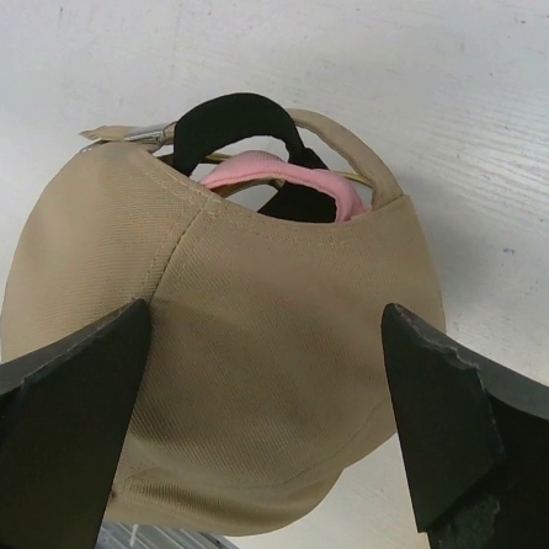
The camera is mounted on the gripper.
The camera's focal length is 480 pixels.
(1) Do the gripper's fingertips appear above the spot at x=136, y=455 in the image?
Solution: Yes.
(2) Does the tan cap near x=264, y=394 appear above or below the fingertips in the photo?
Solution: The tan cap near x=264, y=394 appears below the fingertips in the photo.
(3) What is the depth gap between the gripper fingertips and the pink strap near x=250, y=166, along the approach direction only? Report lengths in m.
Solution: Approximately 0.049 m.
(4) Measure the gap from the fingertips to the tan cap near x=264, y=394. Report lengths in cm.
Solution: It's 2.8 cm.
